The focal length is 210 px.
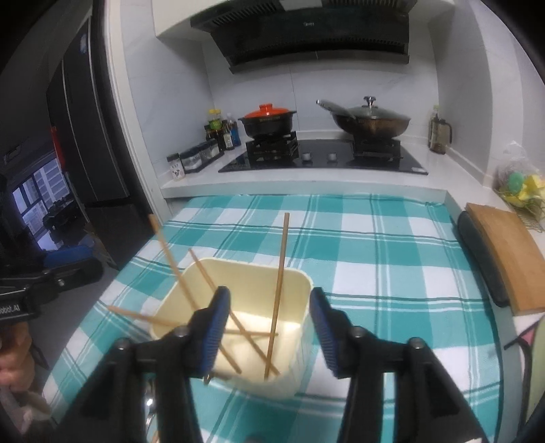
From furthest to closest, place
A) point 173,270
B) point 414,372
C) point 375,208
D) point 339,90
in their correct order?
1. point 339,90
2. point 375,208
3. point 173,270
4. point 414,372

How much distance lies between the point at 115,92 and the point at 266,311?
2.806 ft

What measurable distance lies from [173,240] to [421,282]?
0.598 m

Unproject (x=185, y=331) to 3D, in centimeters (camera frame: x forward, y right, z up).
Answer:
(7.2, -3.3, -3.8)

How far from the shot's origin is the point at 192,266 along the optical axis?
0.844 ft

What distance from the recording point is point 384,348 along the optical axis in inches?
2.48

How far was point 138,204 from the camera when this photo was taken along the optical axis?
30.80 inches

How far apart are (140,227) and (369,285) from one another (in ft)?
3.223

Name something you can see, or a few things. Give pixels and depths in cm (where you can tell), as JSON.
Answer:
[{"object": "dark fridge", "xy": [77, 136]}, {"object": "container", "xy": [300, 273], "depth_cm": 22.1}, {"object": "chopsticks", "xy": [281, 273], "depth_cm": 22.9}, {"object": "wooden cutting board", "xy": [508, 251]}]

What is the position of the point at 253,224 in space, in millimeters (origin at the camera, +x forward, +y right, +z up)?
(538, -39, 30)

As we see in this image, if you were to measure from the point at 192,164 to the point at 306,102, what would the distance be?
2.124 feet

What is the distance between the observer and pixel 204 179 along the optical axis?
0.728 metres

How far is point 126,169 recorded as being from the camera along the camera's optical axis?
0.670m

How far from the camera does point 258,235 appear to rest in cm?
49.5

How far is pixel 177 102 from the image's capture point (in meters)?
0.766

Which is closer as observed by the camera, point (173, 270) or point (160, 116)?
point (173, 270)

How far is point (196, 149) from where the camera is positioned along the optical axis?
825 millimetres

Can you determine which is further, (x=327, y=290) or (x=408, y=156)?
(x=408, y=156)
